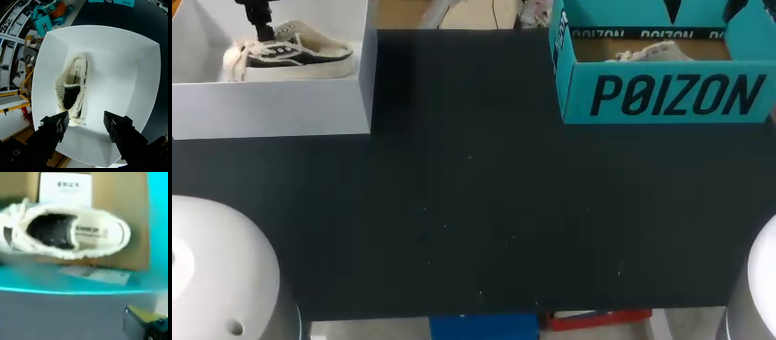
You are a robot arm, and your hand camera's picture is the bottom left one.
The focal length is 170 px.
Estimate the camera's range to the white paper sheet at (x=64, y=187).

0.338 m

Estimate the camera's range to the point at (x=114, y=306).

0.370 m

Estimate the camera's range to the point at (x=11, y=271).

0.270 m

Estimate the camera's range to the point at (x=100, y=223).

0.310 m

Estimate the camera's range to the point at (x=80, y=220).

0.303 m

